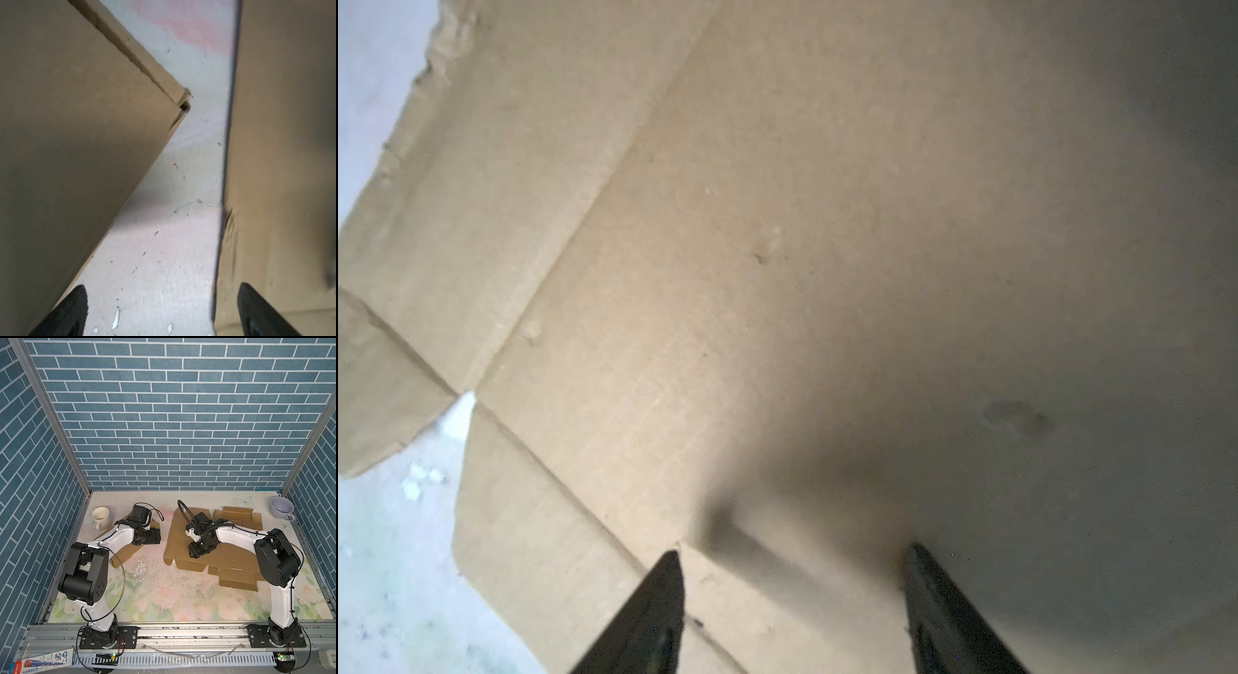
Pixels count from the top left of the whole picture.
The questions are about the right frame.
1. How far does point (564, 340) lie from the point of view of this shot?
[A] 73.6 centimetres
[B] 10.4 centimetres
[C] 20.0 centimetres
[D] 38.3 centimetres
[B]
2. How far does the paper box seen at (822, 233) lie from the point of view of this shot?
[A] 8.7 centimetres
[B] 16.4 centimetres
[A]
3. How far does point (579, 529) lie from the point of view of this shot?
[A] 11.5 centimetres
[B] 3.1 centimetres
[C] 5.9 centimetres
[A]
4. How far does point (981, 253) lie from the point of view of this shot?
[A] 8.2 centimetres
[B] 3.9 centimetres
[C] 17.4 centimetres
[A]
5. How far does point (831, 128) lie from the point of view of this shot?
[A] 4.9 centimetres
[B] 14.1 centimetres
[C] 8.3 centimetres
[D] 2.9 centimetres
[C]
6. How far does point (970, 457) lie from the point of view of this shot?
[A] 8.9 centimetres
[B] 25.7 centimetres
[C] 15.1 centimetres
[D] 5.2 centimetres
[A]
